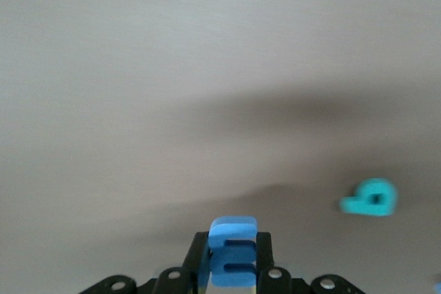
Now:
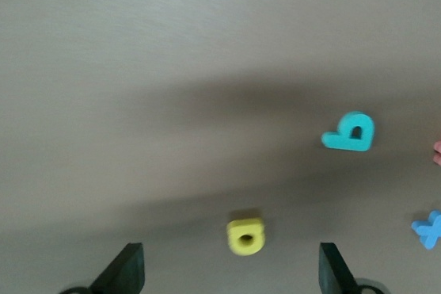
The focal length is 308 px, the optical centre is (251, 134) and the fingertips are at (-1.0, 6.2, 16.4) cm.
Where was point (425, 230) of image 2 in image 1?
out of view
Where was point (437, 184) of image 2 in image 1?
out of view
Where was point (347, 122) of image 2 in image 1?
[366, 188]
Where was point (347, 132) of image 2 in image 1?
[366, 198]
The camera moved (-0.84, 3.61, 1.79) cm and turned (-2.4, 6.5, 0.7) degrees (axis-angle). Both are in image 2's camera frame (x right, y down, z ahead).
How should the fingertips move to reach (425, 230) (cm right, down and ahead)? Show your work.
Match in image 1: out of view, so can't triangulate
Depth by eye: about 23.1 cm
Right of the camera: about 13.2 cm
Down from the camera: about 7.3 cm
From the fingertips = (right, down, depth) - fingertips = (13.2, 7.3, 23.1) - (-1.0, 6.2, 16.4) = (14.2, 1.1, 6.7) cm
Between the fingers? no
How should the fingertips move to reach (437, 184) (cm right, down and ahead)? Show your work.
Match in image 1: out of view, so can't triangulate
Depth by eye: about 22.9 cm
Right of the camera: about 14.0 cm
Down from the camera: about 3.8 cm
From the fingertips = (right, down, depth) - fingertips = (14.0, 3.8, 22.9) - (-1.0, 6.2, 16.4) = (15.0, -2.4, 6.5) cm
Between the fingers? no
